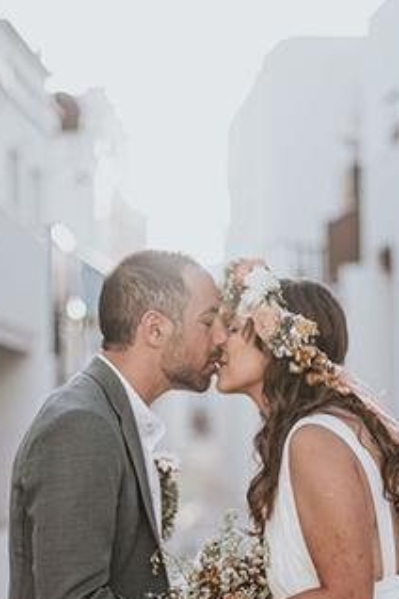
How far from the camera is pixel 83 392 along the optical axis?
314 cm

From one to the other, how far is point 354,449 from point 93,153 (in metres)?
23.6

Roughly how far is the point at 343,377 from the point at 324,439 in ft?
0.85

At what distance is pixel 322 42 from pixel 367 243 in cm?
878

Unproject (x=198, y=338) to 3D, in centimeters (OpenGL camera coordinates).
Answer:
(0, -10, -333)

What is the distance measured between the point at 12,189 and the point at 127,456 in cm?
1679

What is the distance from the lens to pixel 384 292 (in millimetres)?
20863

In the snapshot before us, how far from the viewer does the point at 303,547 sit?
3.18 meters

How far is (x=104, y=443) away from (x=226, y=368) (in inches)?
20.3

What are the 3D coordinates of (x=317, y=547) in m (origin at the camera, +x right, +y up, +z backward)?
(0.28, -0.58, -3.07)

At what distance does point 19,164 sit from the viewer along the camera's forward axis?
64.2ft

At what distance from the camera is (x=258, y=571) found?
3332 millimetres

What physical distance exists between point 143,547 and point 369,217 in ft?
57.9

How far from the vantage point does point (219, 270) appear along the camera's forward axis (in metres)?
3.45

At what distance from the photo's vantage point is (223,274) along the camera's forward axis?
3.42 m

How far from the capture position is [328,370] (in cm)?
328

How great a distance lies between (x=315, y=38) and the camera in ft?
93.1

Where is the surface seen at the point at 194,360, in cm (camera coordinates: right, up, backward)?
(-1, -15, -333)
